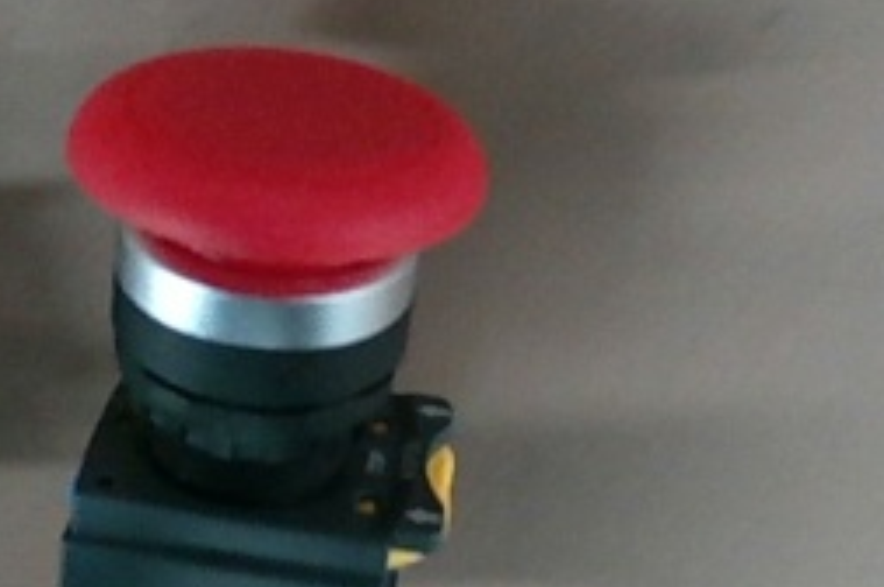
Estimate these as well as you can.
The red cap is approximately 4 cm in width.
The red cap sits 12 cm from the camera.
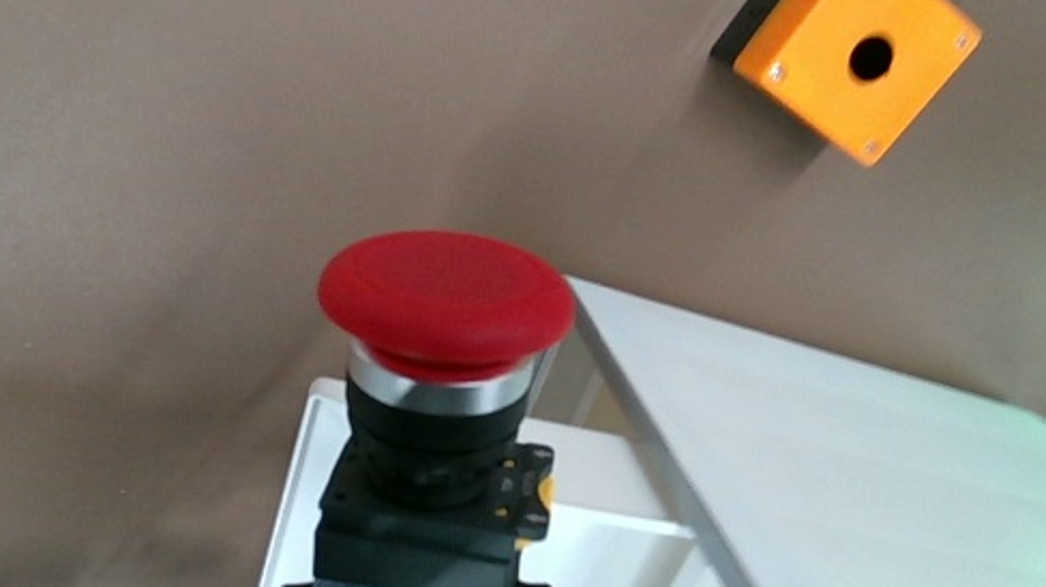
The red cap sits 12 cm from the camera.
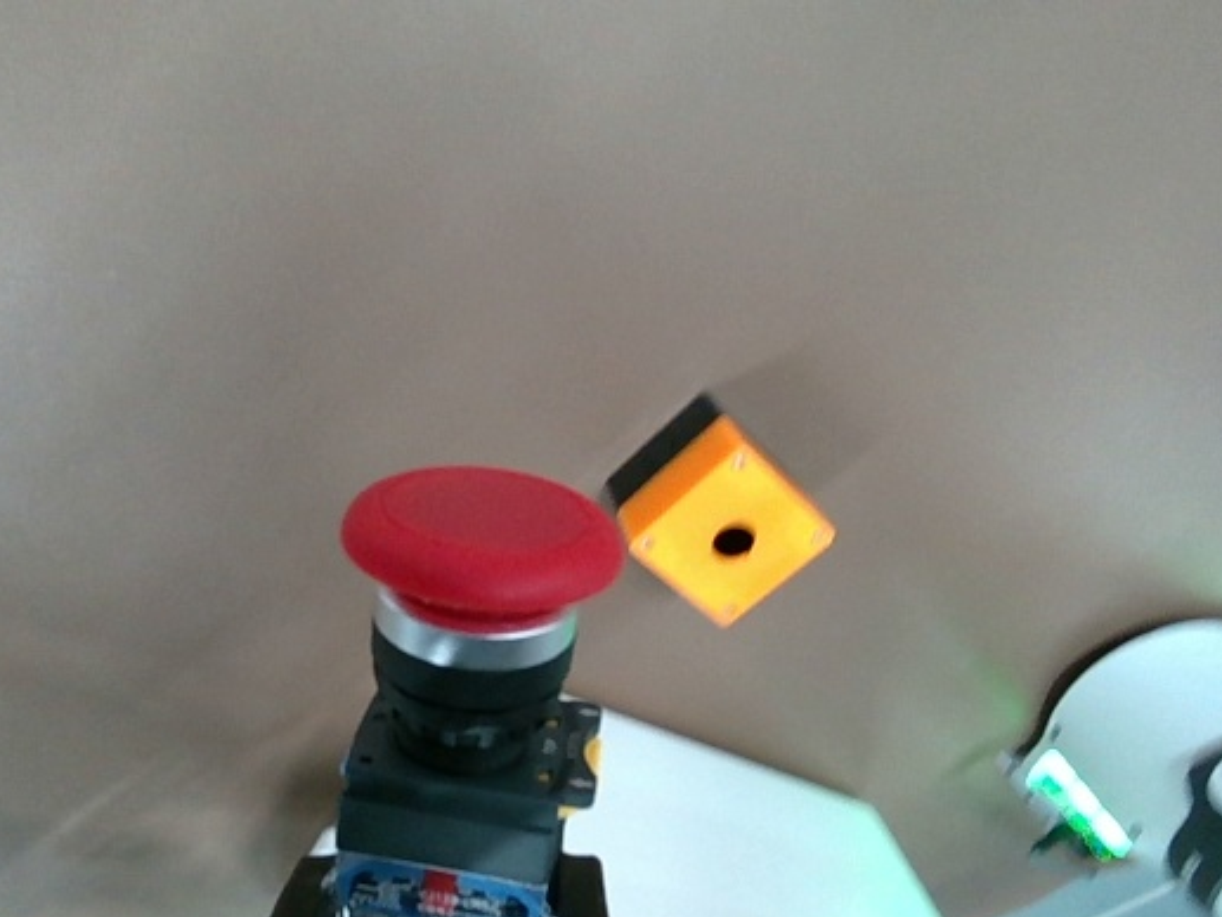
The red cap sits 12 cm from the camera.
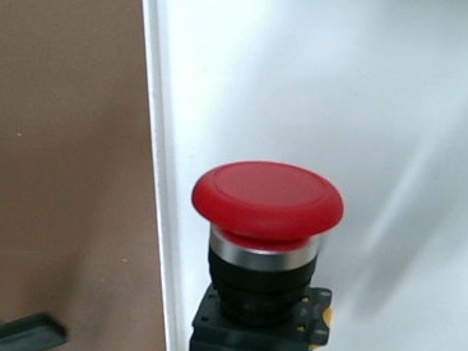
The red cap sits 13 cm from the camera.
